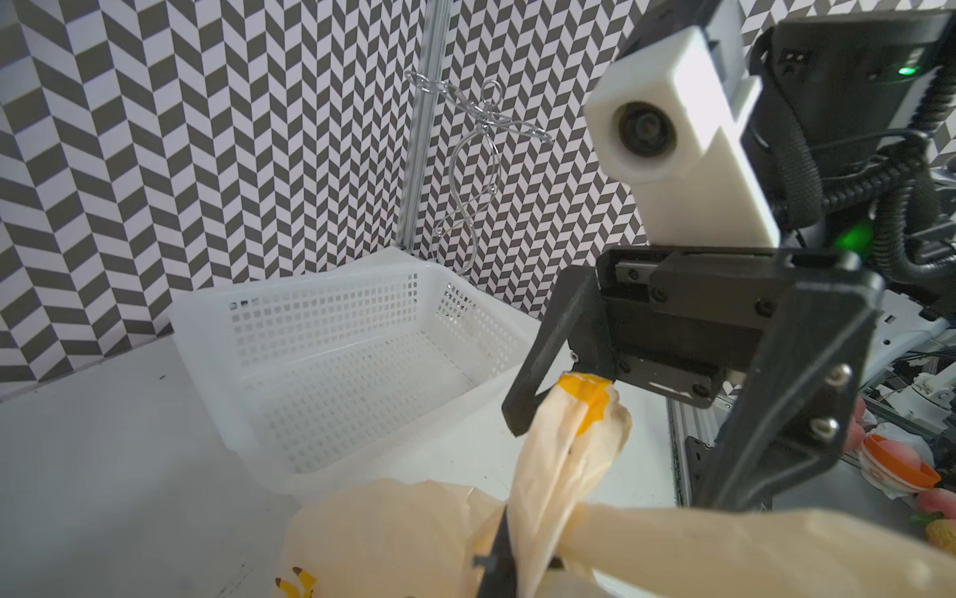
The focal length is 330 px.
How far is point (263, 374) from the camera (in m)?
0.426
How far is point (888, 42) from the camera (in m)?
0.135
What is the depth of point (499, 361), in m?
0.531
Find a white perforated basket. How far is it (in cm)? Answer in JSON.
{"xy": [323, 358], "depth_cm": 47.5}
